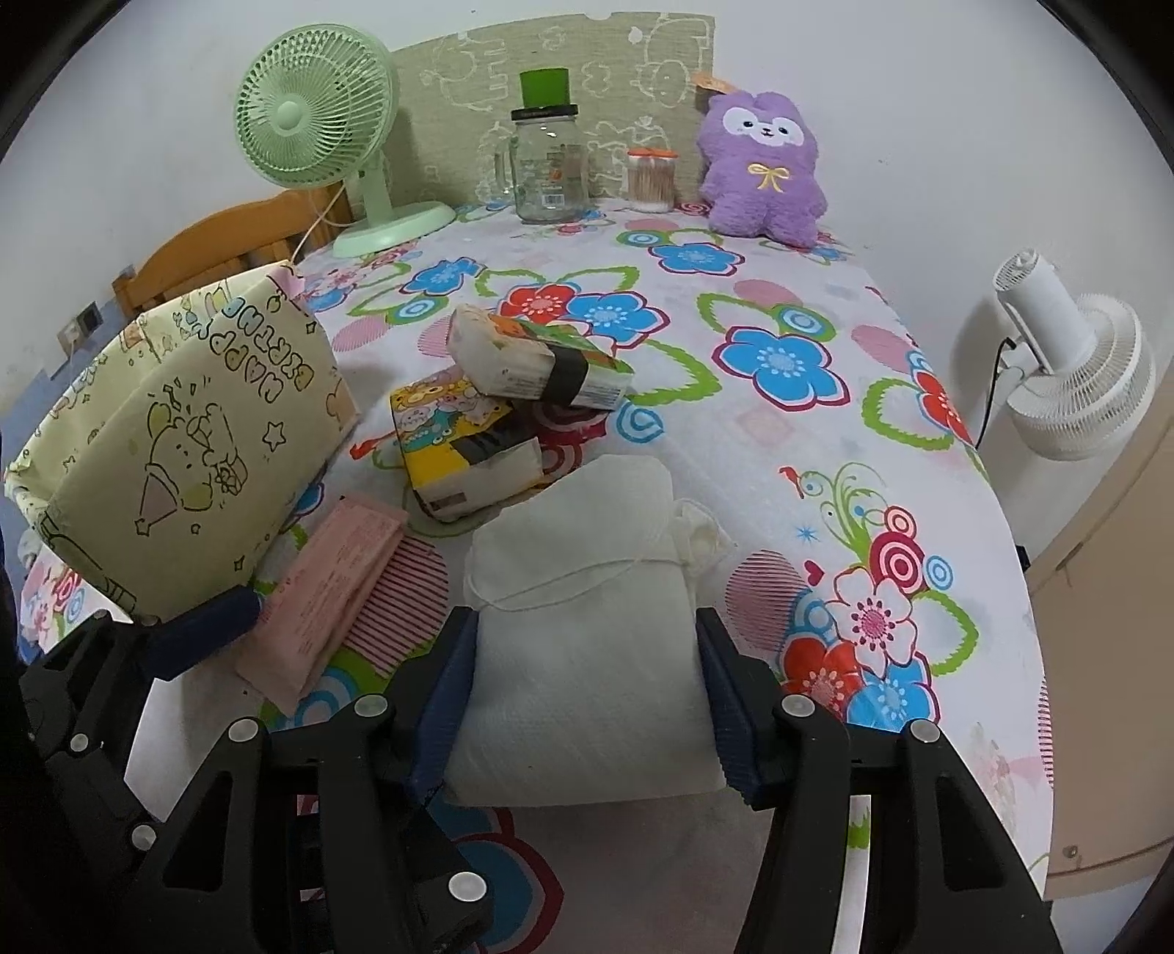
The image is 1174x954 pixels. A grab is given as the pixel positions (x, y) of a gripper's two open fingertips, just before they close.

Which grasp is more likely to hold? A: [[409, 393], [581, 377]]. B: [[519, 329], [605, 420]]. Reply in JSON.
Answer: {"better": "B", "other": "slips"}

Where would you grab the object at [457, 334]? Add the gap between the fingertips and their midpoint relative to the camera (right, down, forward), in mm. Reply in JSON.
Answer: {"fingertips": [[446, 391], [630, 344]], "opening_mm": 88, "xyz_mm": [-19, -62, 198]}

